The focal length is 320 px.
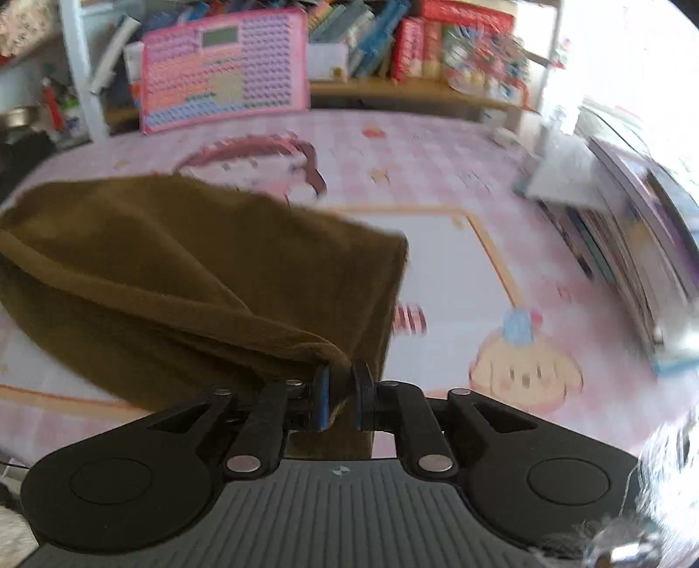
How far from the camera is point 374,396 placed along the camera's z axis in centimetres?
9.6

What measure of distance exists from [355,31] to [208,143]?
355mm

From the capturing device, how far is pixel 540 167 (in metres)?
0.38

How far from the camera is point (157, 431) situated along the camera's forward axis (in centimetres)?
6.1

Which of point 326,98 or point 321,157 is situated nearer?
point 321,157

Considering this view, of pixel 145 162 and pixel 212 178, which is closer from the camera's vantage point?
pixel 212 178

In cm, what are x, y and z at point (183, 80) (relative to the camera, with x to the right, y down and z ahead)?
(-27.5, -37.5, 44.2)

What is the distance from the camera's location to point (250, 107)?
487 mm

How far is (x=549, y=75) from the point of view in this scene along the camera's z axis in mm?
428

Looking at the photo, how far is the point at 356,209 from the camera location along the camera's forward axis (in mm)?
321

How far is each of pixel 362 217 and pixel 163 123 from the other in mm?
438

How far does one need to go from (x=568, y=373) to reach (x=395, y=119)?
47.0cm

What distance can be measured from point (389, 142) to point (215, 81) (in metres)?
0.33

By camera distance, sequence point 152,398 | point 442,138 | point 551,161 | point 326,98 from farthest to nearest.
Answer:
point 326,98
point 442,138
point 551,161
point 152,398

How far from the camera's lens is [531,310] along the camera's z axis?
0.803ft

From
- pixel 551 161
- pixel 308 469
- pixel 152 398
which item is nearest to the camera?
pixel 308 469

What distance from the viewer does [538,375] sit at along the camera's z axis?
20.6 centimetres

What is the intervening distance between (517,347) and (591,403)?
3.30 inches

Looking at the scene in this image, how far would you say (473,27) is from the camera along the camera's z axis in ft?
1.47

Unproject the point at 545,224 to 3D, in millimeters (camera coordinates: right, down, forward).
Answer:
(246, -79, 325)

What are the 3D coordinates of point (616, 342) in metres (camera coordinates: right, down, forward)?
(0.264, 0.049, 0.222)

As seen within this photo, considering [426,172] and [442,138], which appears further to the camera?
[442,138]

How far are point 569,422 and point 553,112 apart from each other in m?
0.58
